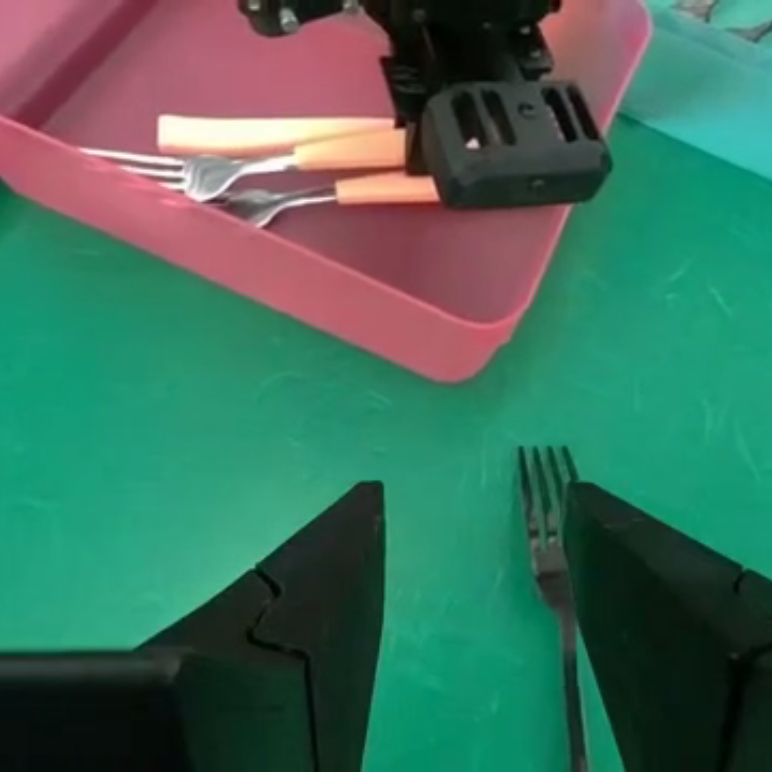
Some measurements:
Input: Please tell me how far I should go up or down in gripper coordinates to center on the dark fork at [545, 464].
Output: Down by 6.9 centimetres
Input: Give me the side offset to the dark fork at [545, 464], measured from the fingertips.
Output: Right by 4.4 centimetres
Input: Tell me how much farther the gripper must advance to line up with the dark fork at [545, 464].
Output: 16.0 centimetres
